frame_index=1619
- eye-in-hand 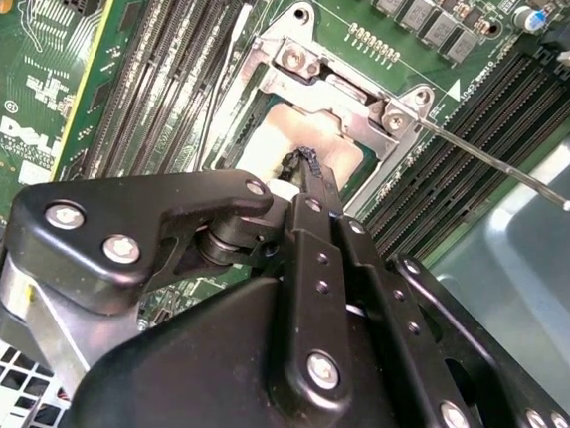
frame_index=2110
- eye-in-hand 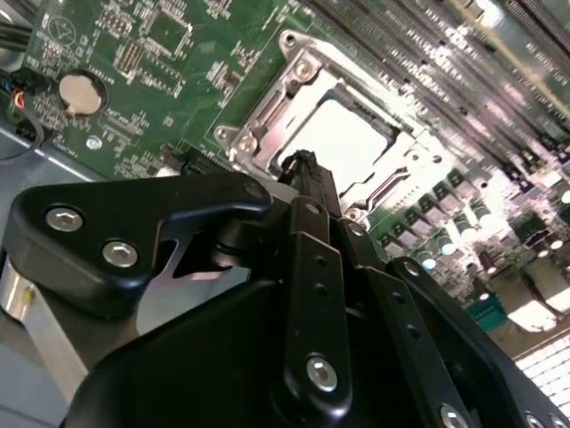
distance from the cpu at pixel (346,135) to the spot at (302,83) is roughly 3.2 centimeters
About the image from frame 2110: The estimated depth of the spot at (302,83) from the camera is 18.0 centimeters.
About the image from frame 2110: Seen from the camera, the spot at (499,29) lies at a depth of 16.5 centimeters.
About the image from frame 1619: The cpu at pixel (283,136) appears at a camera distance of 15.5 centimeters.
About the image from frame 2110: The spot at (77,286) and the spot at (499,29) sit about 18.3 centimeters from each other.
